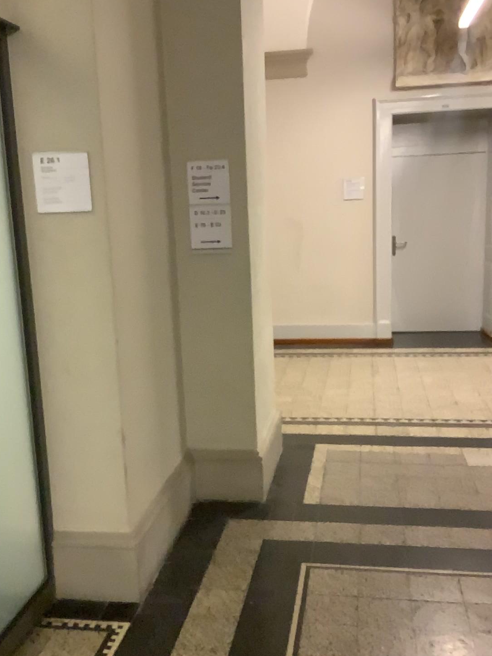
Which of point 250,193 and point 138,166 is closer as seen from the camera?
point 138,166

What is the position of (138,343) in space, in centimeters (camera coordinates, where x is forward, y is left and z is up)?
(300, 44, -6)

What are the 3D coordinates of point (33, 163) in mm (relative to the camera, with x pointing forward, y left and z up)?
(2647, 773, 599)

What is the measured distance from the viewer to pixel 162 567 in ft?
10.2

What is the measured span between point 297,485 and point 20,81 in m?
2.44

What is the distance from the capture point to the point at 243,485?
376 cm

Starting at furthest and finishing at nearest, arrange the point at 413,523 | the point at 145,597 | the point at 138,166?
the point at 413,523 → the point at 138,166 → the point at 145,597

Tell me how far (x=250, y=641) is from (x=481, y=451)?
229cm

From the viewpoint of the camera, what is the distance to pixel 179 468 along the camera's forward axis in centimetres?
351

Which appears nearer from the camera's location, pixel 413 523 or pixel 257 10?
pixel 413 523

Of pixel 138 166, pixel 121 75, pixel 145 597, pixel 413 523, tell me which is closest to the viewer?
pixel 121 75

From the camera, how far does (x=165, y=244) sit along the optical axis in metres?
3.46

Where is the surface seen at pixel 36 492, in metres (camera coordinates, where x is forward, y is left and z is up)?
(2.82, 0.81, -0.64)

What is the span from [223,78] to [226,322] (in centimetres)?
119

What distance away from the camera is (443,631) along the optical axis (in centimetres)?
258

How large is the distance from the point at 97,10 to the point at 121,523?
1.91m

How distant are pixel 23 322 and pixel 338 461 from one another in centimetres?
218

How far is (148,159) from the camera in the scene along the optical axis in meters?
3.33

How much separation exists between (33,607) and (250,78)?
2.64m

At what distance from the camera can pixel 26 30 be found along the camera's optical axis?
257cm

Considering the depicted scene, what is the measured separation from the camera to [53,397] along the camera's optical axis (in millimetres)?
2830

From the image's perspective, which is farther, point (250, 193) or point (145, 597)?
point (250, 193)

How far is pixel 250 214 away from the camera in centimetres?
378
